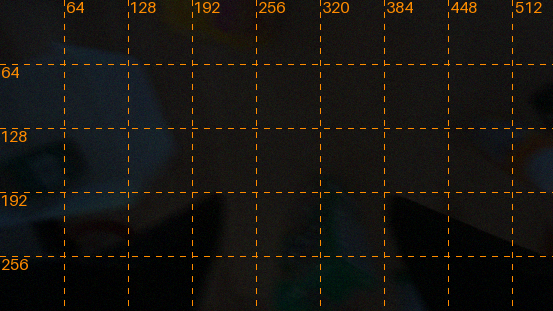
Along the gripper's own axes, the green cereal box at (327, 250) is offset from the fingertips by 2.4 cm right, 7.5 cm down and 6.8 cm forward.
